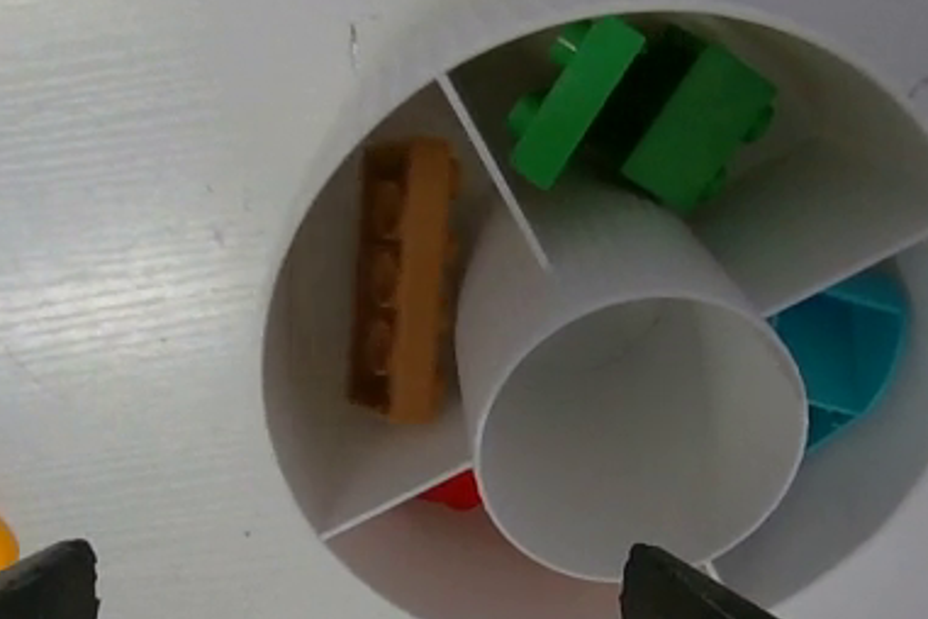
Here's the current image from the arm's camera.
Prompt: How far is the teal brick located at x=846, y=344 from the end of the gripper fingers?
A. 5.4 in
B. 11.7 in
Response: A

